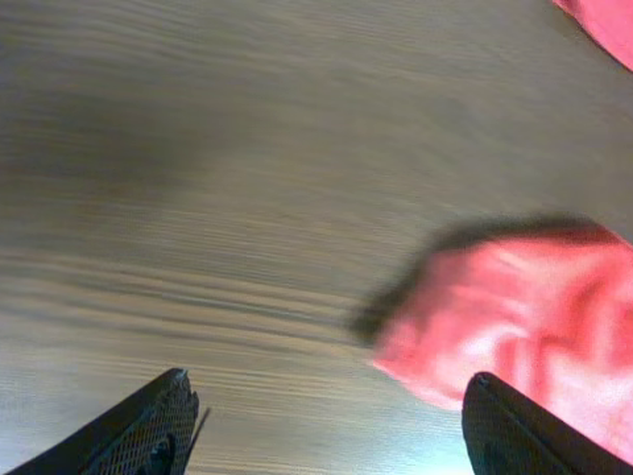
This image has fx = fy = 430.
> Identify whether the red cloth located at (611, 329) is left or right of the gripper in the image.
Right.
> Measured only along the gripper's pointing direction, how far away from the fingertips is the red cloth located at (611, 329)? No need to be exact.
Approximately 13 cm.
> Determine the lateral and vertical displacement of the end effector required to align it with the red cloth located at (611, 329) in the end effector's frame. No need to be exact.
Right: 17 cm, down: 8 cm.
